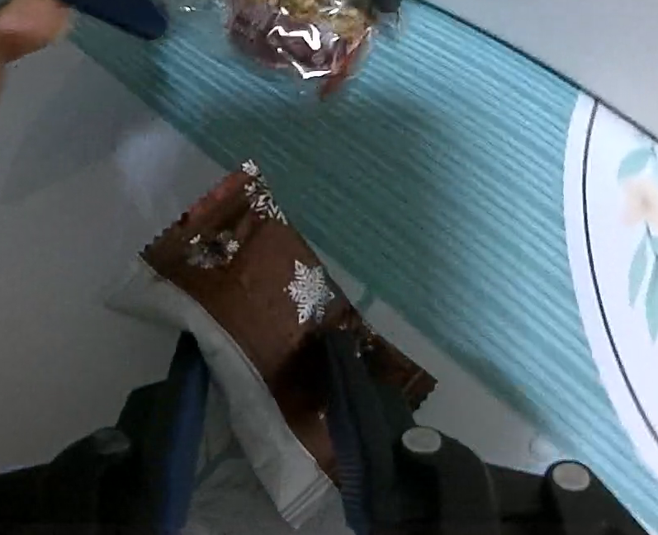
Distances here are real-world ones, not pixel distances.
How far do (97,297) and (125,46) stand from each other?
0.383 feet

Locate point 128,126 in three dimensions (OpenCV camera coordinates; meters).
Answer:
(-0.078, -0.055, 0.181)

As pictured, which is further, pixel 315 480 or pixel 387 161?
pixel 387 161

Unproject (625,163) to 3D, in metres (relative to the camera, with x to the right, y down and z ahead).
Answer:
(0.103, -0.032, 0.150)

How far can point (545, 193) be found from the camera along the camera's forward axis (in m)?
0.151

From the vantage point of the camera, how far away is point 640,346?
131 mm

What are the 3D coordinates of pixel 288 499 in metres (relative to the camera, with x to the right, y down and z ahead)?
(-0.009, 0.062, 0.124)

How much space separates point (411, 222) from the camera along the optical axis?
0.154 m

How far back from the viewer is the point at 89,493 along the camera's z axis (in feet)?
0.223

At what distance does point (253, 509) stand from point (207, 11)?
0.195m

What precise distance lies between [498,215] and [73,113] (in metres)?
0.173

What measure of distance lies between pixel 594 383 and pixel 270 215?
0.106 meters

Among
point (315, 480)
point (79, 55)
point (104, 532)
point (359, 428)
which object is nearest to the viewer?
point (104, 532)

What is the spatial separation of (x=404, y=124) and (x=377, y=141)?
0.038 ft

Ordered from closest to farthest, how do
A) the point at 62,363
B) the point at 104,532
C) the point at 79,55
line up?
the point at 104,532 → the point at 62,363 → the point at 79,55

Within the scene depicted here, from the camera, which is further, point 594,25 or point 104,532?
point 594,25

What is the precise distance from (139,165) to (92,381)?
80 millimetres

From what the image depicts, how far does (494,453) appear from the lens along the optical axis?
12.9 cm

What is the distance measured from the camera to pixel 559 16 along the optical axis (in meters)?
0.151

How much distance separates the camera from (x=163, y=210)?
16.6 centimetres

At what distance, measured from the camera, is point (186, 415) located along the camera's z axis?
0.328 feet

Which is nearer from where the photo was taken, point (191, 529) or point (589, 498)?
point (589, 498)

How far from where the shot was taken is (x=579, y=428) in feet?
0.417
